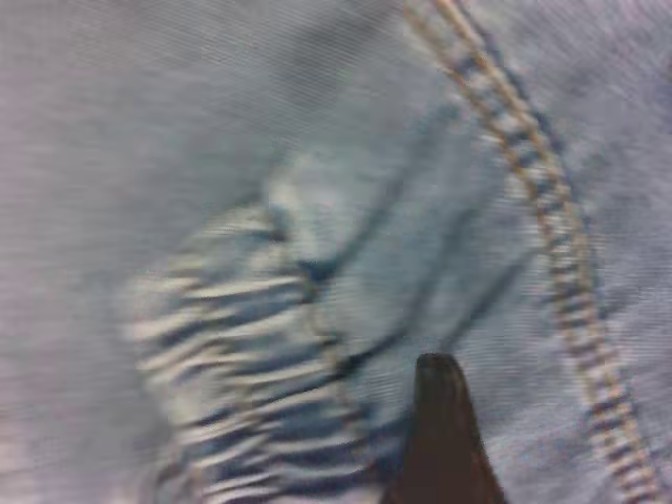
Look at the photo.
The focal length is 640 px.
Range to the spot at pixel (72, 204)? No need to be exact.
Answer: 23 centimetres.
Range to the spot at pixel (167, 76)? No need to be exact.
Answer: 22 centimetres.
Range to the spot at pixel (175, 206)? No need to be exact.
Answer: 23 centimetres.
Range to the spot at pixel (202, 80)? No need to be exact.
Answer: 22 centimetres.
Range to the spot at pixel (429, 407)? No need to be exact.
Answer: 10 centimetres.
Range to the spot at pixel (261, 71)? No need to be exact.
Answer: 22 centimetres.
